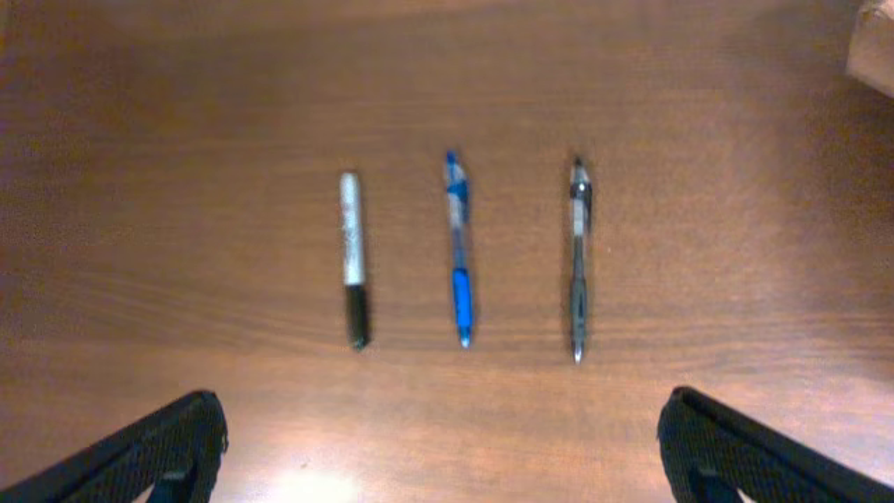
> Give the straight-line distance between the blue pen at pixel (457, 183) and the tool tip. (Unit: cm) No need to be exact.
Around 26 centimeters to the blue pen at pixel (457, 183).
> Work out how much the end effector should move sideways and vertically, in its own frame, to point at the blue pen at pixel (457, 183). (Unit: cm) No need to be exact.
Aligning the claw with the blue pen at pixel (457, 183) in the gripper frame takes 1 centimeter to the right and 3 centimeters down.
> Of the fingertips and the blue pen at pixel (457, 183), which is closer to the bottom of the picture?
The fingertips are nearer the bottom of the picture than the blue pen at pixel (457, 183).
